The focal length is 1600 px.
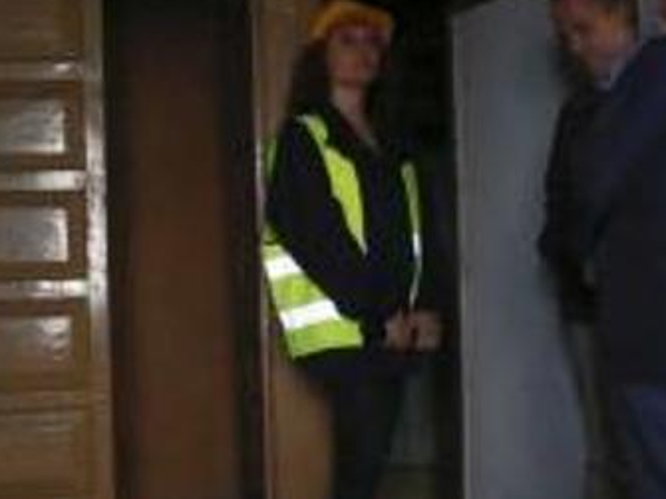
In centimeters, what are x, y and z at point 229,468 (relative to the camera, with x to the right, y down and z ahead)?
(-38, 81, 592)

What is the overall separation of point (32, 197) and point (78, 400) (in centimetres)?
58

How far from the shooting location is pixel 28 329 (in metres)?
4.50

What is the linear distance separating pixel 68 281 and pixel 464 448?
145cm

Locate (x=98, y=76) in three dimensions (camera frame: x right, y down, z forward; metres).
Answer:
(-0.65, -0.48, 4.51)

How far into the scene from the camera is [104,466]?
14.8ft

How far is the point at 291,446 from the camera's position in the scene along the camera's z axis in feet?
14.7

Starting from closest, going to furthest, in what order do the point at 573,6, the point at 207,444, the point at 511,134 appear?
the point at 573,6
the point at 511,134
the point at 207,444

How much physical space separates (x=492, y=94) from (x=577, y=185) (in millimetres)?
1845

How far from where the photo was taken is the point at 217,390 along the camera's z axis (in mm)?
5915

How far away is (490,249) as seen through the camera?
5002 mm

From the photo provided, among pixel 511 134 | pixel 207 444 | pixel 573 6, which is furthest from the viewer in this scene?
pixel 207 444

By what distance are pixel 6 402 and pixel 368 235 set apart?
3.86 feet

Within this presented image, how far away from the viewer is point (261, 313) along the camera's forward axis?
4.53 meters

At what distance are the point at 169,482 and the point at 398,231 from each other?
2146 millimetres

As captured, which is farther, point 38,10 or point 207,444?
point 207,444

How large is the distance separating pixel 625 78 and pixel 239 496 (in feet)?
11.5

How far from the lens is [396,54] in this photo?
18.2ft

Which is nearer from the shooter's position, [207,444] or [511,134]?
[511,134]

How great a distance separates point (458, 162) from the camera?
5.18 metres

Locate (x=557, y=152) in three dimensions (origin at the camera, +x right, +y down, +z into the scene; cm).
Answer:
(56, -24, 404)

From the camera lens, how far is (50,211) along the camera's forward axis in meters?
4.49

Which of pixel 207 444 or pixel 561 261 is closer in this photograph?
pixel 561 261
